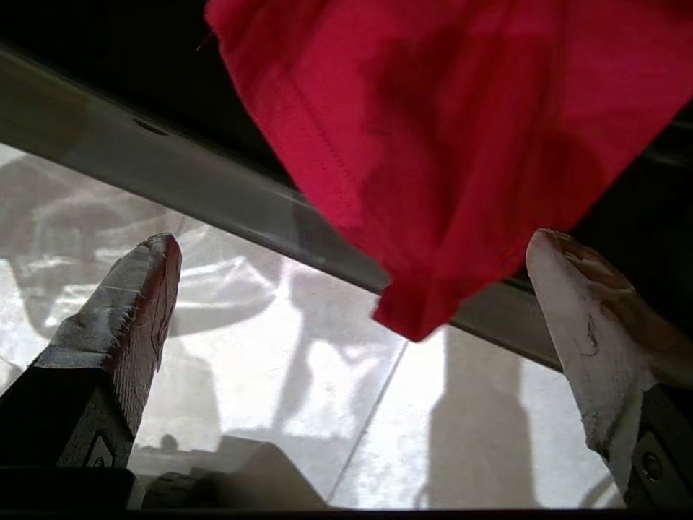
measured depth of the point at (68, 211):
678 millimeters
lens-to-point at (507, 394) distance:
560 millimeters
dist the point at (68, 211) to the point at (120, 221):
92 millimeters
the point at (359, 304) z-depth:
597 millimeters
